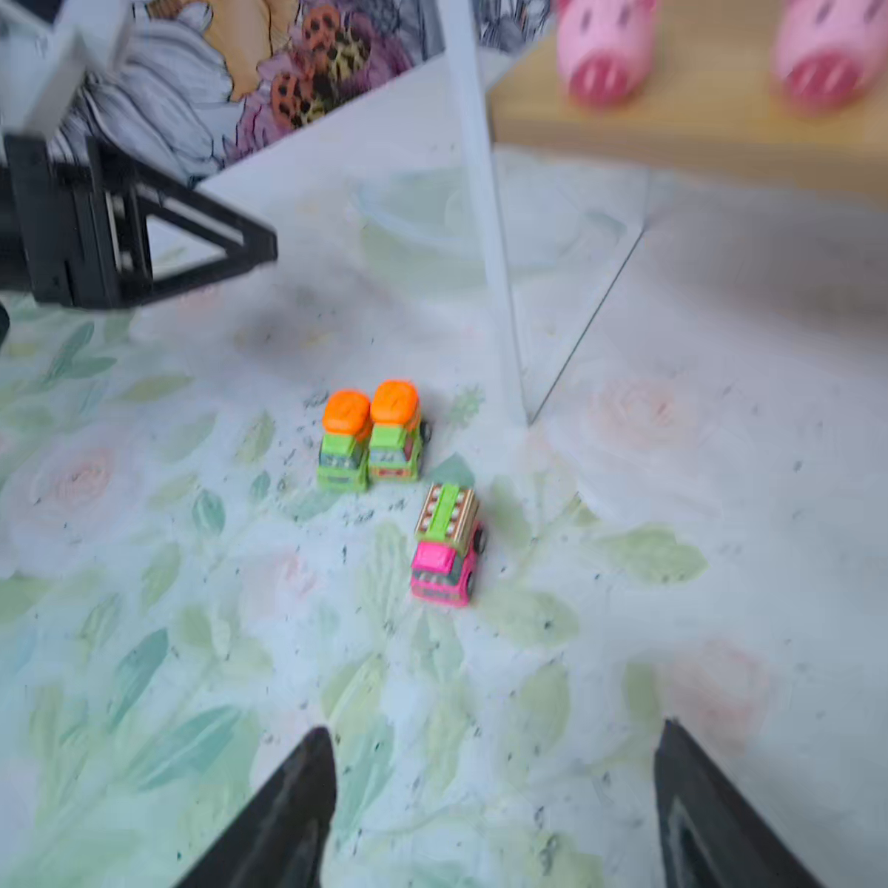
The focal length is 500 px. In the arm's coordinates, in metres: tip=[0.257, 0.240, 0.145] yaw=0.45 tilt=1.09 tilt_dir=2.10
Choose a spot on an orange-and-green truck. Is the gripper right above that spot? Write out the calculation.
Orange-and-green truck: at (342, 470)
Where the gripper would land: (537, 803)
Error right in the image ≈ -0.101 m
Error up in the image ≈ 0.150 m
Image right, in the arm's axes = (cos(yaw), sin(yaw)) = (cos(0.45), sin(0.45)) = (0.900, 0.435)
Image up, in the arm's axes = (-sin(yaw), cos(yaw)) = (-0.435, 0.900)
Move = error right × image right + error up × image up = -0.101 × (0.900, 0.435) + 0.150 × (-0.435, 0.900) = (-0.156, 0.091) m
Goal = tip + move = (0.257, 0.240) + (-0.156, 0.091) = (0.101, 0.331) m
Distance to move = √((-0.156)² + 0.091²) = 0.181 m
Lined up (within 0.02 m)? 0.181 ≥ 0.02, so no
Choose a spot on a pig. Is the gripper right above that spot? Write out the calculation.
Pig: at (836, 38)
Where the gripper would land: (537, 803)
Error right in the image ≈ 0.100 m
Error up in the image ≈ 0.150 m
Image right, in the arm's axes = (cos(yaw), sin(yaw)) = (cos(0.45), sin(0.45)) = (0.900, 0.435)
Image up, in the arm's axes = (-sin(yaw), cos(yaw)) = (-0.435, 0.900)
Move = error right × image right + error up × image up = 0.100 × (0.900, 0.435) + 0.150 × (-0.435, 0.900) = (0.025, 0.179) m
Goal = tip + move = (0.257, 0.240) + (0.025, 0.179) = (0.282, 0.419) m
Distance to move = √(0.025² + 0.179²) = 0.181 m
Lined up (within 0.02 m)? 0.181 ≥ 0.02, so no
